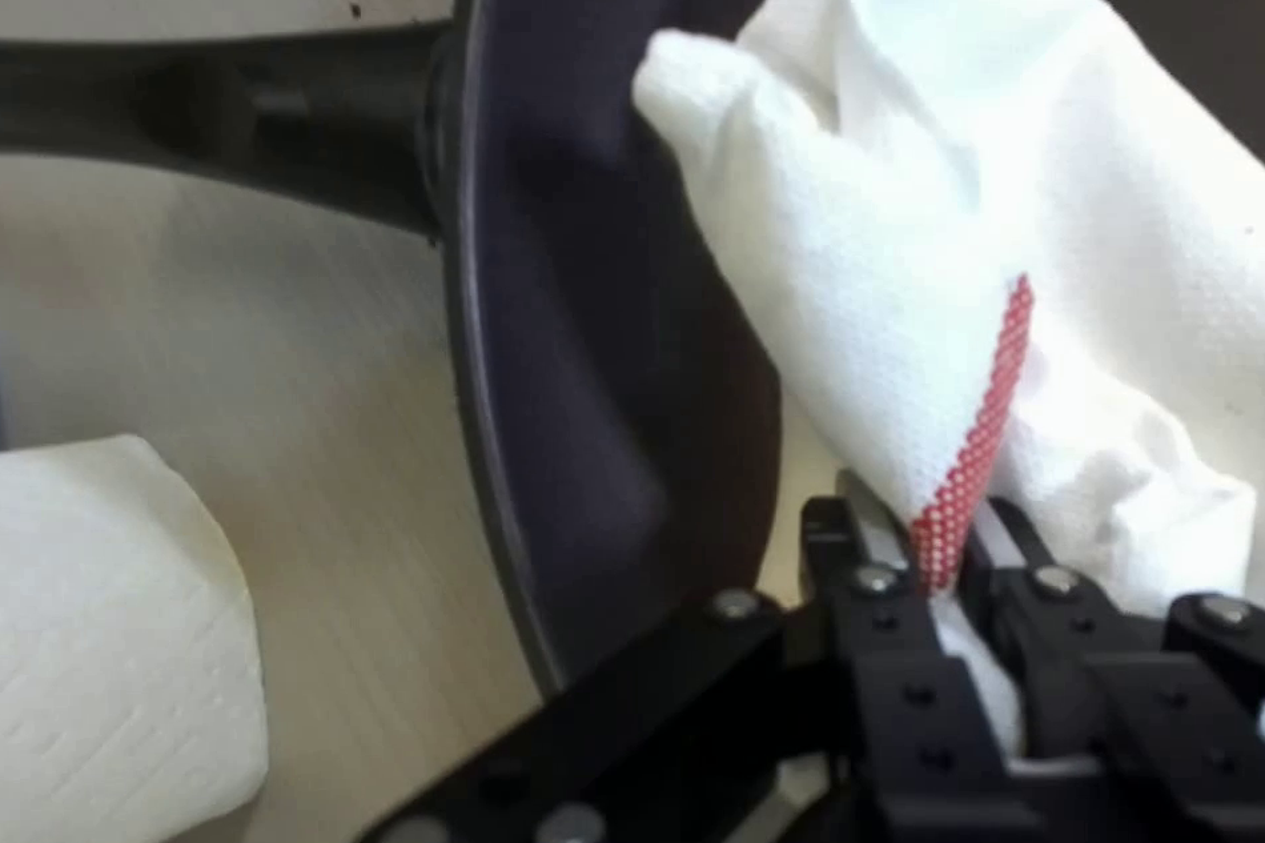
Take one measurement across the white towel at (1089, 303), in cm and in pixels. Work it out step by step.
Actual size ~ 7.7 cm
Edges: (896, 511), (1238, 145)
Size in the image = sqrt((1238 - 896)**2 + (511 - 145)**2) = 501 px
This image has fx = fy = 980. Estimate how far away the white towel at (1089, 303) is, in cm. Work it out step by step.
Depth = focal length * actual size / size in the image = 980 * 7.7 / 501 = 15.1 cm
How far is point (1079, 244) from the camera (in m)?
0.159
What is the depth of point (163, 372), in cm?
35.6
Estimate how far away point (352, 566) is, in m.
0.302
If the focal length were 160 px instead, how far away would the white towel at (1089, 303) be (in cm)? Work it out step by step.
Depth = focal length * actual size / size in the image = 160 * 7.7 / 501 = 2.5 cm
